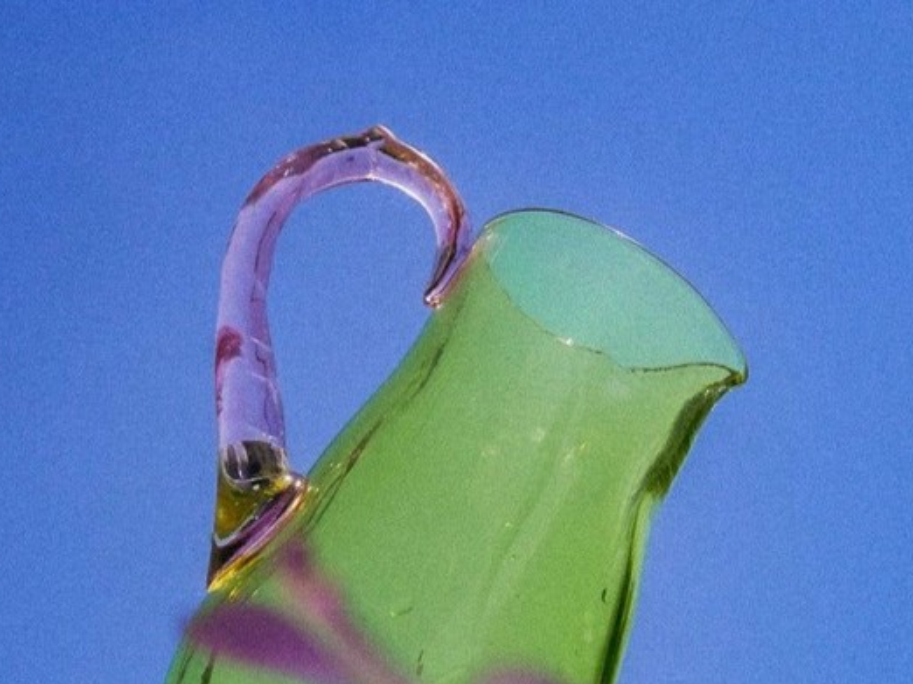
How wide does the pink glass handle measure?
Roughly 6.0 cm.

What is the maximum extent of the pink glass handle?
Roughly 13.5 cm.

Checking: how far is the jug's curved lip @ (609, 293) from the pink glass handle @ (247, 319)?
roughly 11.7 cm

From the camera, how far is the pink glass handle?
Depth: 86.4 cm.

